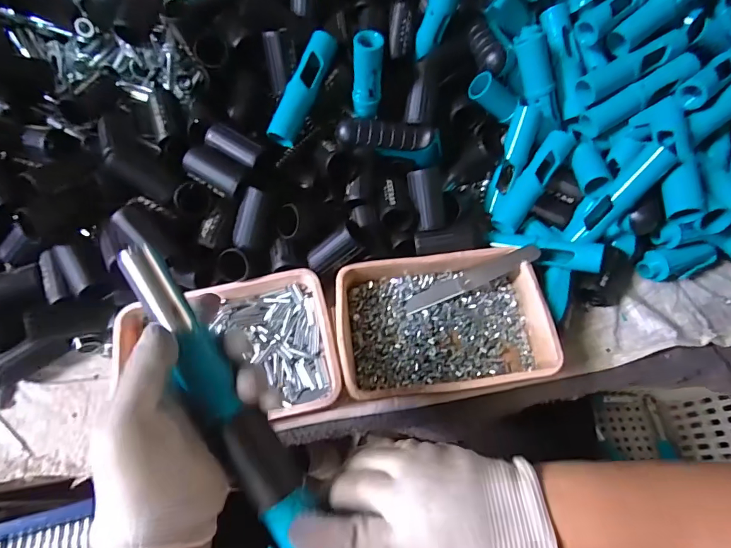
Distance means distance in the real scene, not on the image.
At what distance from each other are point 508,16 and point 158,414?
51.9cm

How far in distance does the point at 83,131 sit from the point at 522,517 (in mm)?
532

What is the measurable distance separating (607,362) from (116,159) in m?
0.515

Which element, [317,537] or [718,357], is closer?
[317,537]

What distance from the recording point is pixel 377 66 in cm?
42.9

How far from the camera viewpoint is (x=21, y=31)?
1.577 ft

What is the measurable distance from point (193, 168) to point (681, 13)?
1.773 feet

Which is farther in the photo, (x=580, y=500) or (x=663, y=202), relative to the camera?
(x=663, y=202)

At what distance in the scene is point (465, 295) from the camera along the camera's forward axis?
17.49 inches

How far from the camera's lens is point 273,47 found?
0.430 metres

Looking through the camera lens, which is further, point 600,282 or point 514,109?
point 514,109

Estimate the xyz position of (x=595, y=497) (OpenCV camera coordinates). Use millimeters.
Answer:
(136, 132, 246)

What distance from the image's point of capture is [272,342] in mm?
416

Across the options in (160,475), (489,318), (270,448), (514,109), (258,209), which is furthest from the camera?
(514,109)

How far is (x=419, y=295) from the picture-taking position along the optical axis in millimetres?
444

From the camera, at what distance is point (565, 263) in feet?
1.418

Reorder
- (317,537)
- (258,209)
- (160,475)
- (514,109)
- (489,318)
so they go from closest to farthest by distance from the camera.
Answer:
(160,475), (317,537), (258,209), (489,318), (514,109)

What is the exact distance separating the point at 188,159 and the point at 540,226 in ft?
1.236

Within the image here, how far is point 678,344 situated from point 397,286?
0.945ft

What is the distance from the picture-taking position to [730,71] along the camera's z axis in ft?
1.451

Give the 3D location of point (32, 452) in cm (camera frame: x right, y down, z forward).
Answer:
(-30.7, 16.4, 37.5)

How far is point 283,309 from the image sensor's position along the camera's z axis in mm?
431

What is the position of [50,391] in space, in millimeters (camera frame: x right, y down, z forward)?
(-307, 115, 399)
